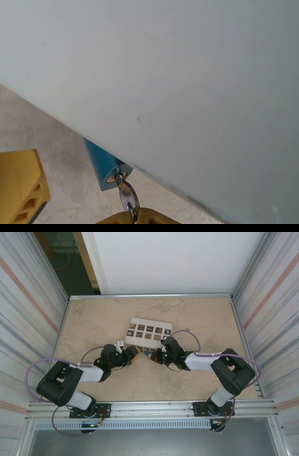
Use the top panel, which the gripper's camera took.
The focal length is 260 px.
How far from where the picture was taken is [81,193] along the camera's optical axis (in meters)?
0.21

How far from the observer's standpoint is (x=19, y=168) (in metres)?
0.14

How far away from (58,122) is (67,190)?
0.06 metres

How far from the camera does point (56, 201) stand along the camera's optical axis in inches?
9.79

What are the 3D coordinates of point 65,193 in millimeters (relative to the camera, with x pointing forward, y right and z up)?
(234, -78, -75)

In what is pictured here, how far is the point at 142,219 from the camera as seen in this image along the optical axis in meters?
0.08

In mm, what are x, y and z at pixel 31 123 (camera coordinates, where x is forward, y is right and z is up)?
(288, -134, -12)

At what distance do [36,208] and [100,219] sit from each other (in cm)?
5.9

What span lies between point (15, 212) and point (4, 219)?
1.0cm

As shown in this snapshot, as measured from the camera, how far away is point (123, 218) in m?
0.08

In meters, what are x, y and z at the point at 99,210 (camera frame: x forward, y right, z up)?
(0.194, -0.038, -0.076)

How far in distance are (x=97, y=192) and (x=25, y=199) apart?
6.8 centimetres

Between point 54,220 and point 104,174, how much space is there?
8.05 inches

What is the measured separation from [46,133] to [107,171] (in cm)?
19.3

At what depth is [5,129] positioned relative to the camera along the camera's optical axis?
360 millimetres

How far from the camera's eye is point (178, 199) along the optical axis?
0.459 ft

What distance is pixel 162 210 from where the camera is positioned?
0.15 metres

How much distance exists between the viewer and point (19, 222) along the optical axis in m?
0.15
